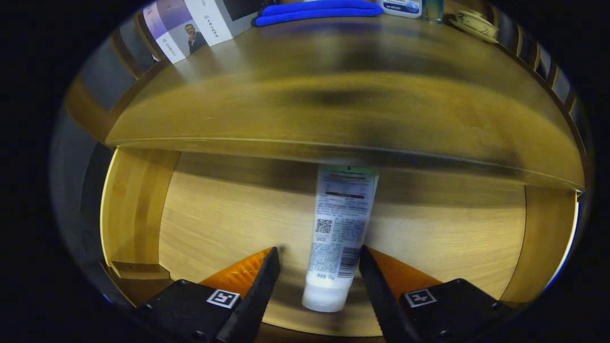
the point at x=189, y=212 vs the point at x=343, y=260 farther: the point at x=189, y=212
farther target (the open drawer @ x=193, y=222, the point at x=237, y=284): the open drawer @ x=193, y=222
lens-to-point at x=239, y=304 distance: 2.5 inches
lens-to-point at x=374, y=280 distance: 3.4 inches
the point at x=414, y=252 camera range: 5.2 inches
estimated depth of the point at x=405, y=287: 2.6 inches
